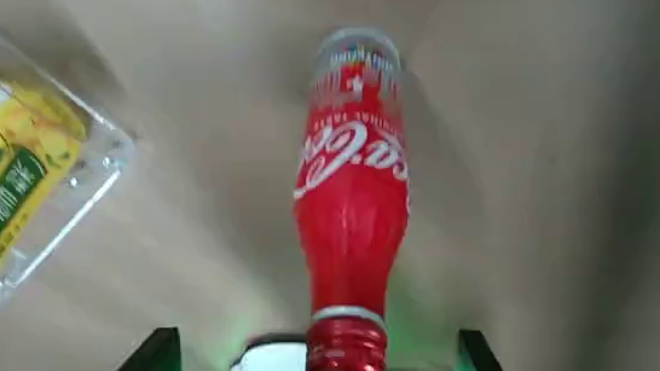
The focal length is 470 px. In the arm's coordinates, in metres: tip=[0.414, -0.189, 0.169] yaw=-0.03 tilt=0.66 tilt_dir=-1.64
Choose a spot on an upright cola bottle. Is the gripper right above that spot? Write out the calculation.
Upright cola bottle: pixel (352, 233)
Spot straight below the gripper: (325, 299)
Gap right in the picture: about 0.009 m
Gap up in the picture: about 0.004 m
Picture right, in the arm's axes = (cos(yaw), sin(yaw)) = (cos(-0.03), sin(-0.03)) = (1.000, -0.030)
Picture up, in the arm's axes = (-sin(yaw), cos(yaw)) = (0.030, 1.000)
Move = gap right * picture right + gap up * picture up = 0.009 * (1.000, -0.030) + 0.004 * (0.030, 1.000) = (0.009, 0.004) m
New position = tip + move = (0.414, -0.189) + (0.009, 0.004) = (0.423, -0.185) m
Distance to move = sqrt(0.009^2 + 0.004^2) = 0.010 m
Lined up (within 0.02 m)? 0.010 < 0.02, so yes
